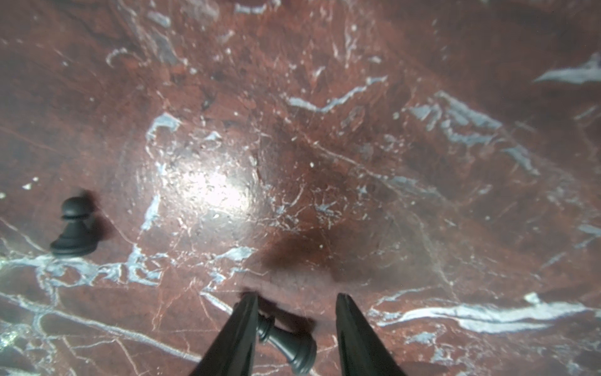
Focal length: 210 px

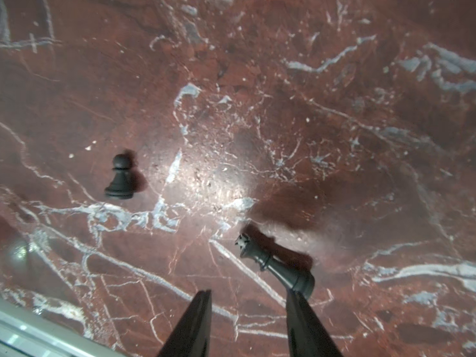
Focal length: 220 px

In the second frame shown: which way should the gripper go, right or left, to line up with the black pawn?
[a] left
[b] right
a
